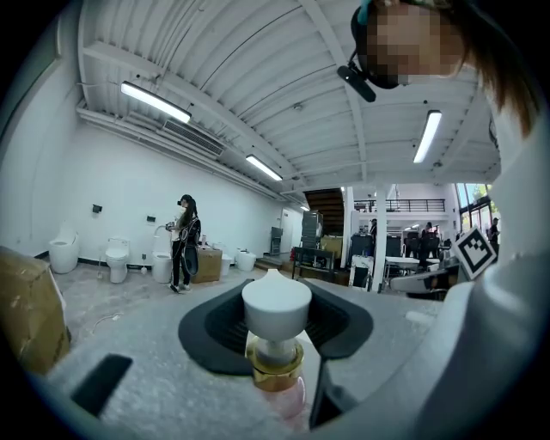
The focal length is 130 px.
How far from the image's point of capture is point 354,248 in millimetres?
3114

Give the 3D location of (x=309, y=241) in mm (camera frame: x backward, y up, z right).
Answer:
(-3889, -790, 1091)

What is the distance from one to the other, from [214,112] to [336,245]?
152.45 inches

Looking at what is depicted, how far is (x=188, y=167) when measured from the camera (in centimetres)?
265.1

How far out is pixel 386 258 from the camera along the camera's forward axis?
94.75 inches

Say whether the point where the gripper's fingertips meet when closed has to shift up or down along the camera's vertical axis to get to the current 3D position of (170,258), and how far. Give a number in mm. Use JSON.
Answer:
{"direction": "down", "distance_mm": 720}

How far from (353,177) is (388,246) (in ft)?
6.709

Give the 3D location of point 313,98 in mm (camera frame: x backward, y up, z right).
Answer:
(-1353, 1599, 524)

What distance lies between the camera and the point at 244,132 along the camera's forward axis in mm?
1963

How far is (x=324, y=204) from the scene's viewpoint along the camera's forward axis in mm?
4556

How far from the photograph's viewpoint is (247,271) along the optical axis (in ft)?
11.347

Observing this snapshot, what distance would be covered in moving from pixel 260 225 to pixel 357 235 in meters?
3.179

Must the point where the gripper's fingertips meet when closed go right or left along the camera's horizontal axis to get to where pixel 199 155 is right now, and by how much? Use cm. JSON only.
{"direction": "left", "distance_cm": 162.6}

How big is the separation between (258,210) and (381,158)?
12.834 ft

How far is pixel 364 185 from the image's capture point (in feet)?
10.143

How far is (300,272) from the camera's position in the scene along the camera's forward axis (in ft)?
11.536

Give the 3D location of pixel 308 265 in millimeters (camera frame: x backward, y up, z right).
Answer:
(-3366, -1368, 945)

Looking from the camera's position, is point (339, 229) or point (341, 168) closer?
point (341, 168)

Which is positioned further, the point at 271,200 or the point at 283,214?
the point at 283,214

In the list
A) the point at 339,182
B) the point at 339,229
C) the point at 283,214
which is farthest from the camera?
the point at 283,214

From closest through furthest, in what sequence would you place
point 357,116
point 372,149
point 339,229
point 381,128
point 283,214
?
point 357,116
point 381,128
point 372,149
point 339,229
point 283,214

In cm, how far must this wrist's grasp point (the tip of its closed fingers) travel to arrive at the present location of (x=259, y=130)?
260.4

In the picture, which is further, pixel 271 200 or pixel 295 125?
pixel 271 200

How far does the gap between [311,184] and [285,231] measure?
276.5 centimetres

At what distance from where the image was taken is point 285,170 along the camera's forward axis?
350.0 centimetres

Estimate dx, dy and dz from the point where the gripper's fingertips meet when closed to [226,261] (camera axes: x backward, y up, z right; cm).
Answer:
(-274.3, -103.8, -115.1)

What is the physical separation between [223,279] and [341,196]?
4.223 metres
